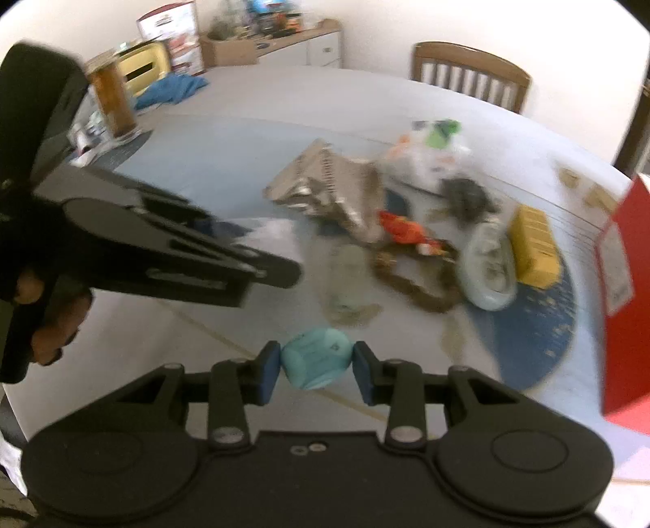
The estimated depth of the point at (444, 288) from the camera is 0.22m.
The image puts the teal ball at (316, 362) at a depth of 0.12m.
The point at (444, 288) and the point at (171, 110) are 0.60m apart.
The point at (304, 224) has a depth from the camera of 0.27m.
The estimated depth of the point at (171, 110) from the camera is 0.49m.
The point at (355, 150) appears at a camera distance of 0.34m.
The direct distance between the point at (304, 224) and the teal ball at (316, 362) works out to 0.17m.
